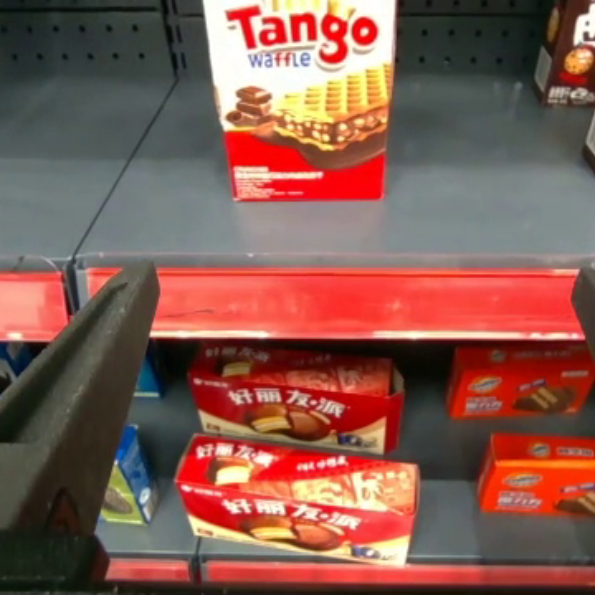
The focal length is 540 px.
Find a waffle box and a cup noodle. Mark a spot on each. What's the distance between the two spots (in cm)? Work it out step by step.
Waffle box: at (273, 496), depth ≈ 51.4 cm
Cup noodle: at (318, 399), depth ≈ 60.7 cm
Gap across the image ≈ 8.6 cm
Depth gap = 60.7 - 51.4 = 9.3 cm
Distance = √(gap across the image² + depth gap²) = √(8.6² + 9.3²) = 12.7 cm
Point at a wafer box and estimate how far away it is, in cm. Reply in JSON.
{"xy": [549, 476], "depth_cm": 55.2}
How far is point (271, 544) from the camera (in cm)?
56.8
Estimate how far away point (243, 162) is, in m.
0.326
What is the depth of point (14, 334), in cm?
31.7
